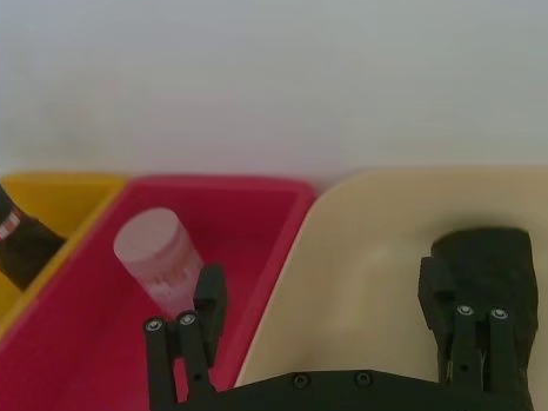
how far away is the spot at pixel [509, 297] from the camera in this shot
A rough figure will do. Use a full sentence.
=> Relative to the camera, the spot at pixel [509, 297] sits at a depth of 272 millimetres.
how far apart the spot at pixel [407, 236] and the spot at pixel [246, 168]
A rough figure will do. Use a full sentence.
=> The real-world distance between the spot at pixel [407, 236] and the spot at pixel [246, 168] is approximately 139 millimetres.
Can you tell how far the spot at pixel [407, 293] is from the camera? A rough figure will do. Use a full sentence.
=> The z-distance from the camera to the spot at pixel [407, 293] is 331 millimetres.
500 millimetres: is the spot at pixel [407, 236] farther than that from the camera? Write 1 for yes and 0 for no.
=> 0
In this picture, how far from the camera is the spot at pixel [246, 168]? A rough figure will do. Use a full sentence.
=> Measured from the camera, the spot at pixel [246, 168] is 382 millimetres away.
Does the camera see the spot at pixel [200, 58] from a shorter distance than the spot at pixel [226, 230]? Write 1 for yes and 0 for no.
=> 1
